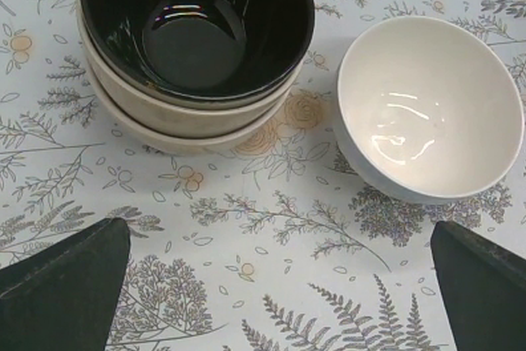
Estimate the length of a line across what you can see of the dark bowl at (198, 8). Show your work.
True size ≈ 11.1 cm
Edge pixels: (81, 5), (314, 5)
Size in the image = 314 − 81 = 233 px
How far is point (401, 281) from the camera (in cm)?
33.3
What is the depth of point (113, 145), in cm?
32.5
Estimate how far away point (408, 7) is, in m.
0.406
